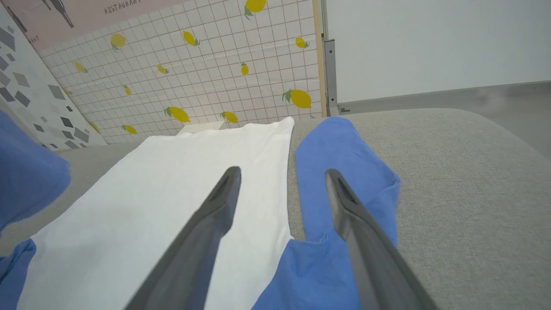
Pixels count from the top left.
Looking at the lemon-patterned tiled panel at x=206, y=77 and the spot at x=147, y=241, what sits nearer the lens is the spot at x=147, y=241.
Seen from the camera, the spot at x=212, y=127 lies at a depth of 100 centimetres.
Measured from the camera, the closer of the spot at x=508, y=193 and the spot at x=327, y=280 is the spot at x=327, y=280.
